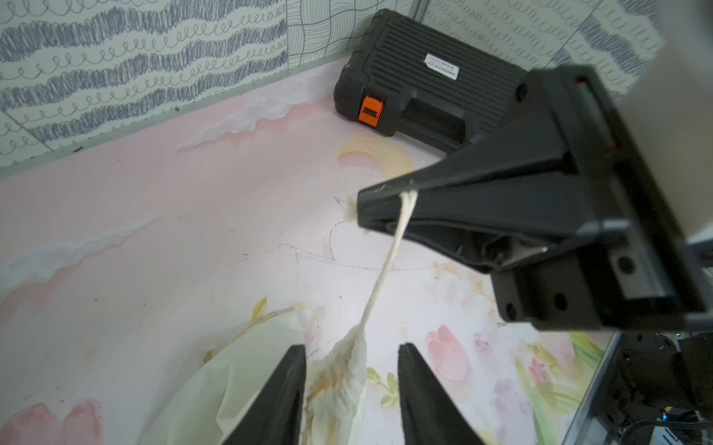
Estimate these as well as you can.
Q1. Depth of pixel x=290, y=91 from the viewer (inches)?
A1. 19.8 in

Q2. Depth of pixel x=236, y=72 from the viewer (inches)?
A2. 18.8 in

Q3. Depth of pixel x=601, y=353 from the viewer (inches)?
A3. 15.3 in

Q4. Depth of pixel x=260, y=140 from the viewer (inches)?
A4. 17.3 in

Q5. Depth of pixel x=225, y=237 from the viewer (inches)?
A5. 14.2 in

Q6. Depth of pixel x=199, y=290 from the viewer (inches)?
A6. 12.8 in

